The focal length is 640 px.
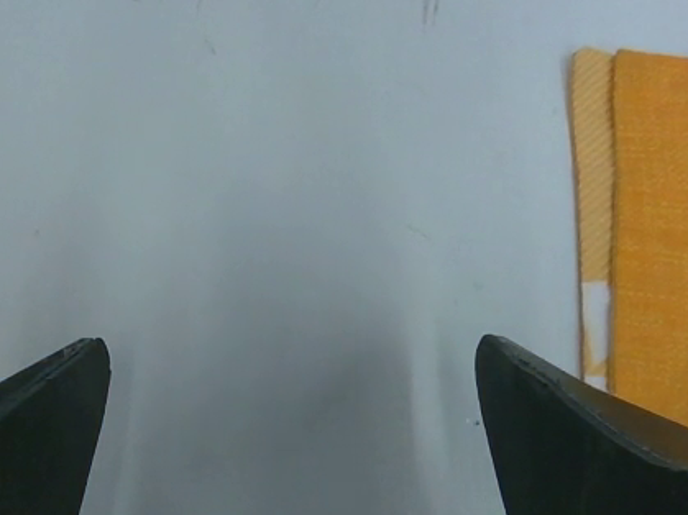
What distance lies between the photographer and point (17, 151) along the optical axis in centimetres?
19.8

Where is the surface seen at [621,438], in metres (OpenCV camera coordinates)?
(0.037, 0.025, 0.090)

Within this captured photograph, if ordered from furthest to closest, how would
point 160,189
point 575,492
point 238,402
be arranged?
point 160,189 → point 238,402 → point 575,492

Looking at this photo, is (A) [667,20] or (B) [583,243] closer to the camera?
(B) [583,243]

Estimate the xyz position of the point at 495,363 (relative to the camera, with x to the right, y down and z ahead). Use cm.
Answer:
(3.2, 2.3, 13.9)

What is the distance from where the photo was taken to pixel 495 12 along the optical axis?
0.773 ft

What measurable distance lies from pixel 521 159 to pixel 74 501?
0.535ft

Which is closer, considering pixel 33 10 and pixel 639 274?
pixel 639 274

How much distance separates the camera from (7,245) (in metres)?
0.185

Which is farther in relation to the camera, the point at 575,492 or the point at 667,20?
the point at 667,20

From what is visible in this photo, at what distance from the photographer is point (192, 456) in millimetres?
167

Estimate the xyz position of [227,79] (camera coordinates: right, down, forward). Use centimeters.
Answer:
(-4.0, -6.0, 21.5)

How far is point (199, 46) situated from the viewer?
21.9 centimetres

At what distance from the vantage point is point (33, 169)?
0.196 m

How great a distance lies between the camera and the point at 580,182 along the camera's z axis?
0.687 feet

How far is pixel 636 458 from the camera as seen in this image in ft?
0.273

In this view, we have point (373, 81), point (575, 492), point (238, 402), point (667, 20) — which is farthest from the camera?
point (667, 20)

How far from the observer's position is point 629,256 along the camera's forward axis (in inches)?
7.86

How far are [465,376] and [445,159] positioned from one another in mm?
70

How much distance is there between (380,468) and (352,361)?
0.030 metres

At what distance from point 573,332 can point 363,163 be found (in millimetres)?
81

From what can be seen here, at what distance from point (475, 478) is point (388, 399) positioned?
0.030 metres

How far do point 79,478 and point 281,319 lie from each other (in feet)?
0.242
